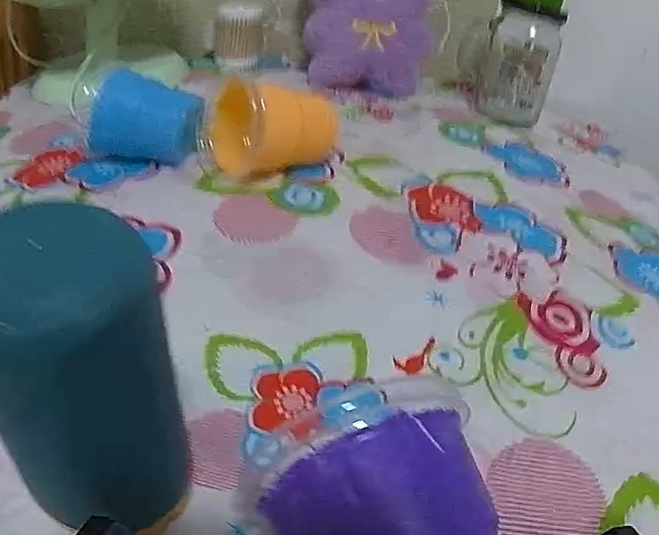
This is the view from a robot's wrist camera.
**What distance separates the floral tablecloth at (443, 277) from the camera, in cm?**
31.5 centimeters

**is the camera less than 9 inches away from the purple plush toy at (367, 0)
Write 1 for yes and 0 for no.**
0

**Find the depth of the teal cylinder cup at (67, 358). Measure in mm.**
112 millimeters

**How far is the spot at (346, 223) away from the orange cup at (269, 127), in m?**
0.080 meters

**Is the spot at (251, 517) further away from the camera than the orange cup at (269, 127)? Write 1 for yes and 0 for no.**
0

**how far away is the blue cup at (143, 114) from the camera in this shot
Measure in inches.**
14.2 inches

